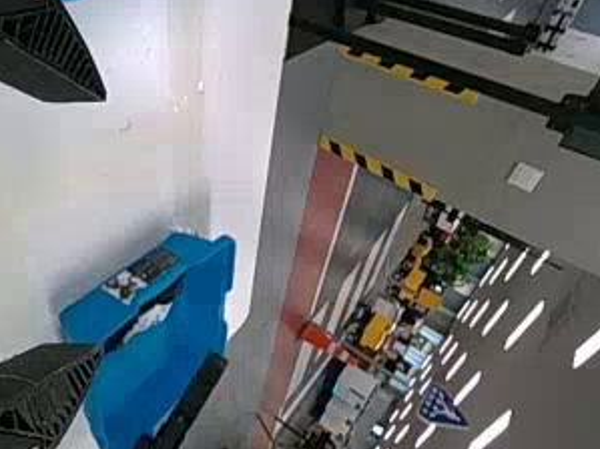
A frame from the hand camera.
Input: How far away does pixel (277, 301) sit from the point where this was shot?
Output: The depth is 3.889 meters.
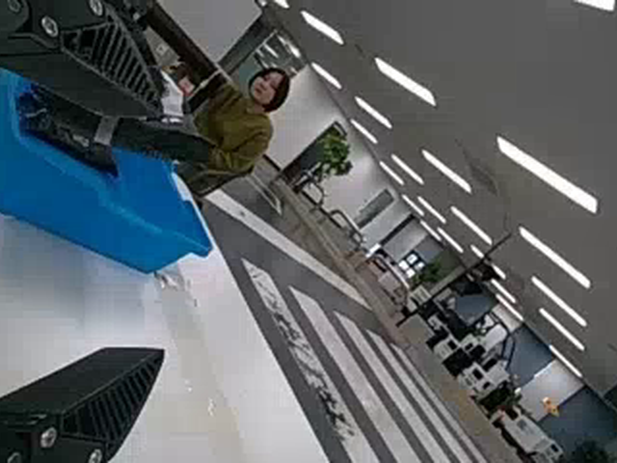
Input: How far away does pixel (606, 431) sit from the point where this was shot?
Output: The depth is 8.854 meters.
